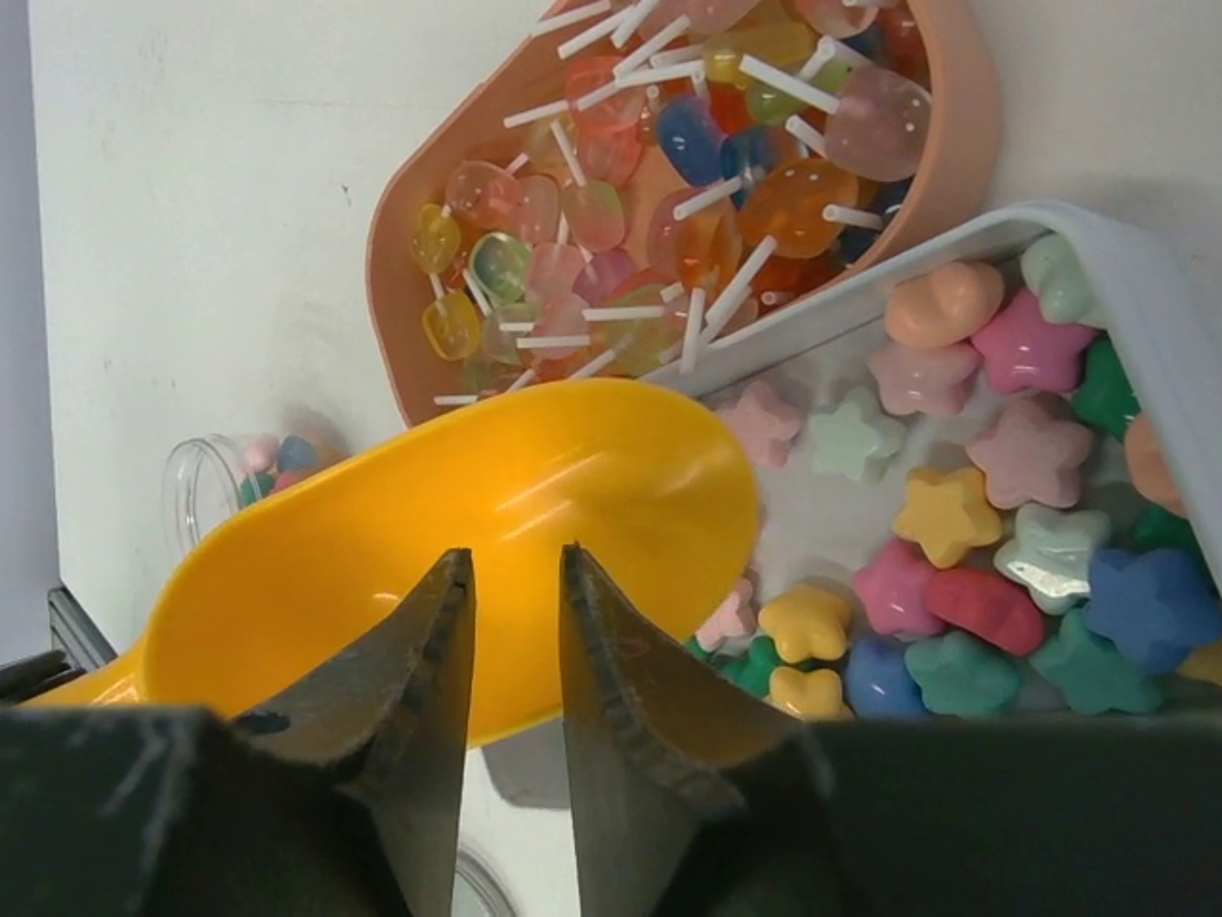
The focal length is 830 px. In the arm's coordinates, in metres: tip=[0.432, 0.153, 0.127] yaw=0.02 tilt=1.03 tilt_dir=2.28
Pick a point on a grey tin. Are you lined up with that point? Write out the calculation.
Grey tin: pixel (1192, 411)
Where the gripper would land if it went straight down: (798, 490)
Gap right in the picture ~ 0.086 m
Gap up in the picture ~ 0.030 m
Picture right, in the arm's axes = (cos(yaw), sin(yaw)) = (cos(0.02), sin(0.02)) = (1.000, 0.020)
Picture up, in the arm's axes = (-sin(yaw), cos(yaw)) = (-0.020, 1.000)
Move = gap right * picture right + gap up * picture up = 0.086 * (1.000, 0.020) + 0.030 * (-0.020, 1.000) = (0.085, 0.032) m
Target = tip + move = (0.432, 0.153) + (0.085, 0.032) = (0.517, 0.185) m
Distance to move = sqrt(0.085**2 + 0.032**2) = 0.091 m
Lined up (within 0.02 m)? 0.091 >= 0.02, so no
